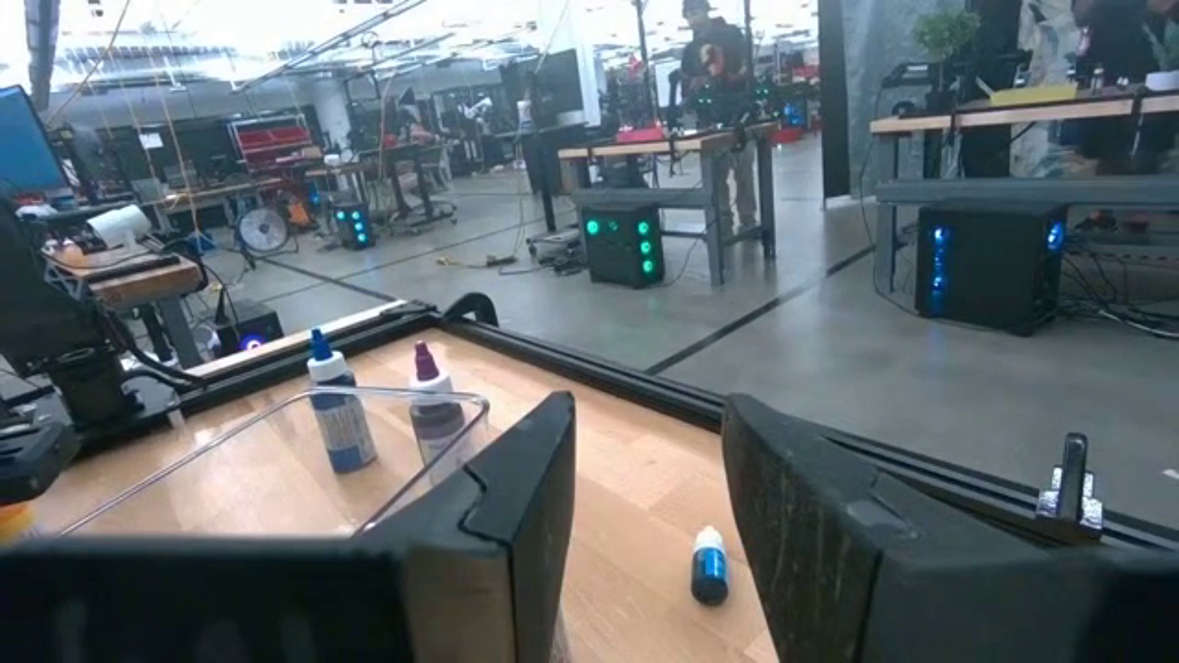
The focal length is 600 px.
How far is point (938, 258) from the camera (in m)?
2.42
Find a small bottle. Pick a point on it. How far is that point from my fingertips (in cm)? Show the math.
Where the fingertips would meet: pixel (644, 429), depth ~ 10.9 cm
Small bottle: pixel (710, 568), depth ~ 30.5 cm
Forward = object depth - fingertip depth = 30.5 - 10.9 = 19.6 cm
Right of the fingertips ~ 5.3 cm
Down from the fingertips ~ 10.6 cm
Total distance = sqrt(forward**2 + right**2 + down**2) = sqrt(19.6**2 + 5.3**2 + 10.6**2) = 22.9 cm
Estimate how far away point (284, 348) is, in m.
0.76
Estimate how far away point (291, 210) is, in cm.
500.6
